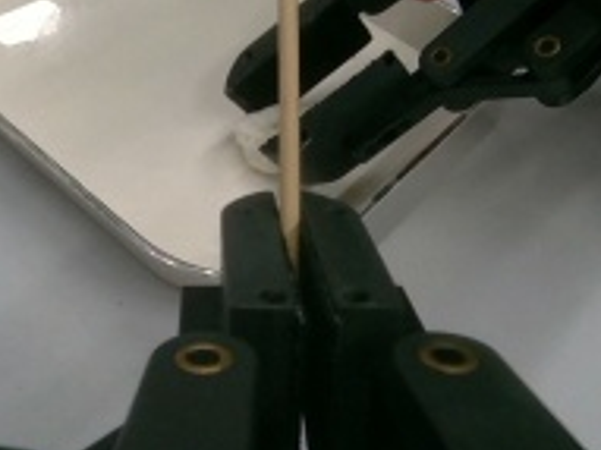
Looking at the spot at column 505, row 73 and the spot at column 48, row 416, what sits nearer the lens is the spot at column 48, row 416.
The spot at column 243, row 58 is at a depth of 0.190 metres.
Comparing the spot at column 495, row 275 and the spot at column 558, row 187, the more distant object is the spot at column 558, row 187.
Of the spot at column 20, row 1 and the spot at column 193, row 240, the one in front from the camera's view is the spot at column 193, row 240.
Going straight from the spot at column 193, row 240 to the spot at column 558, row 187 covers 0.121 metres.
